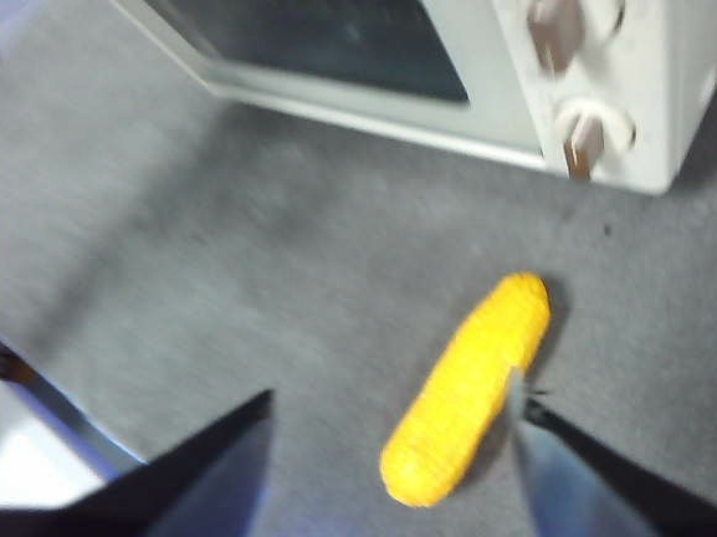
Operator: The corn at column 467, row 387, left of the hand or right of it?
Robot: Right
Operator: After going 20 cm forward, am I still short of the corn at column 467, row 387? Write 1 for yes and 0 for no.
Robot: 0
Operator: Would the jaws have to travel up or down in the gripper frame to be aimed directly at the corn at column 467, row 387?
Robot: Down
